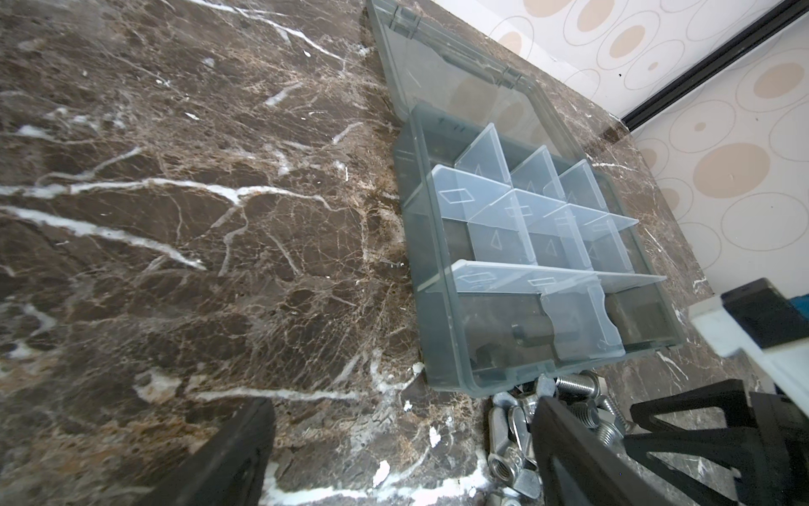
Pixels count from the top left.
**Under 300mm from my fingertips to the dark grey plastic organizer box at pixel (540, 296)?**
Yes.

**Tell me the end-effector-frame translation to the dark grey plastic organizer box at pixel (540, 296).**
Right 138mm / down 71mm / forward 166mm.

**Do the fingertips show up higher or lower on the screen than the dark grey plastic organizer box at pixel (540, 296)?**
Lower.

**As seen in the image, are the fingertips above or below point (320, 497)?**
Above.

